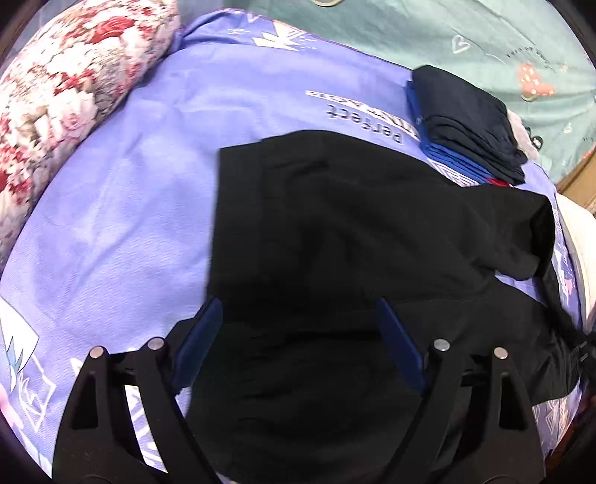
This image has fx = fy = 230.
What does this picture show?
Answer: A black garment is spread out on purple printed bedding, with a small stack of dark folded cloth behind it and gripper fingers in the foreground.
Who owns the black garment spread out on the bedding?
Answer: I can't tell from the photo who owns it.
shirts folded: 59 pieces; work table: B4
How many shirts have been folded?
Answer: 59 pieces have been folded.
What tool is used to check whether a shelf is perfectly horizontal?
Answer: A spirit level.
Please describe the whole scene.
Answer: A purple printed sheet covers most of the view, with a wrinkled black piece of clothing lying on it and a neat pile of dark and blue folded fabric near the top right. A red and white floral cushion is at the upper left, and pale green printed fabric is at the upper right. Black gripper parts with dark blue tips reach in from the bottom.
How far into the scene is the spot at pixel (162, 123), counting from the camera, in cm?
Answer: 20.0
